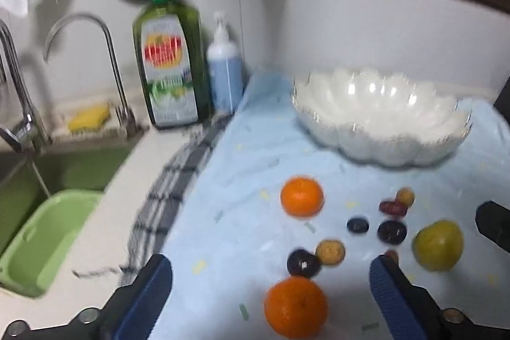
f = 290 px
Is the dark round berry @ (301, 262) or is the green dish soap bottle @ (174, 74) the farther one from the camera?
The green dish soap bottle.
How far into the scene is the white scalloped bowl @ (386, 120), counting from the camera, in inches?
18.4 inches.
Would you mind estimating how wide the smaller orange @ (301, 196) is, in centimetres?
4.5 centimetres.
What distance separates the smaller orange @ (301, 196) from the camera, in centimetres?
28.7 centimetres.
